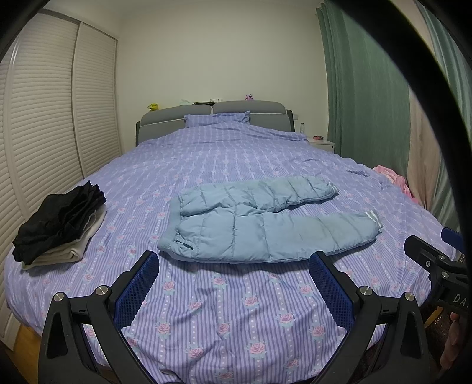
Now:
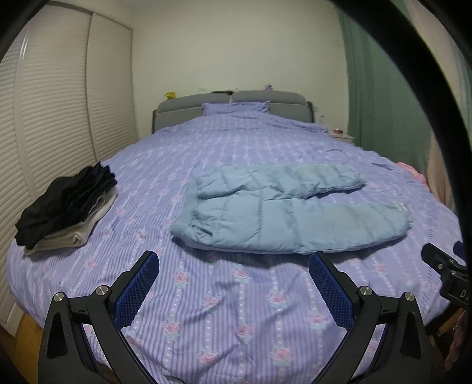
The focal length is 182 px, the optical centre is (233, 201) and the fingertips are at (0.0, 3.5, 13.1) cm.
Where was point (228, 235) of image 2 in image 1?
[206, 248]
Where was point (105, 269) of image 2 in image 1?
[102, 281]
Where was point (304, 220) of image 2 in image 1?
[274, 232]
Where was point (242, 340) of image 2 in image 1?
[222, 336]
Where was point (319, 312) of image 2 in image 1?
[287, 312]
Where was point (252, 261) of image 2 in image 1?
[228, 270]
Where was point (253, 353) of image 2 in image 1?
[232, 347]
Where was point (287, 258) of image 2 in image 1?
[258, 266]
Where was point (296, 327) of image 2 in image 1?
[267, 325]
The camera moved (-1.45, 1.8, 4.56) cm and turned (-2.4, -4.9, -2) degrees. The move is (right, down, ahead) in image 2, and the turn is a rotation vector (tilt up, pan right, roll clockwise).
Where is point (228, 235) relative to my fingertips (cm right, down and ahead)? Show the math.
In image 1: (206, 248)
Lens distortion: small
Corrected for the turn = (206, 248) rotated by (2.4, 4.9, 2) degrees = (220, 239)
Parallax in x = 220 - 228 = -8 px, too small to triangulate
Estimated depth ≈ 25.4 cm
Right of the camera = (x - centre x) · depth / focal length = (228 - 233) · 25.4 / 182 = -0.7 cm
Down from the camera = (y - centre y) · depth / focal length = (235 - 201) · 25.4 / 182 = 4.7 cm
From the fingertips = (right, down, depth) - fingertips = (-0.7, 4.7, 25.4) - (0.0, 3.5, 13.1) = (-0.7, 1.2, 12.3) cm
If I closed now, would that point be between the fingertips? no
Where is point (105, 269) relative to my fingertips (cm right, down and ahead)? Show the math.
In image 1: (102, 281)
Lens distortion: too large to triangulate
Estimated depth ≈ 24.1 cm
Right of the camera ≈ -22.2 cm
Down from the camera ≈ 11.8 cm
From the fingertips = (right, down, depth) - fingertips = (-22.2, 11.8, 24.1) - (0.0, 3.5, 13.1) = (-22.2, 8.3, 11.0) cm
If I closed now, would that point be between the fingertips? no
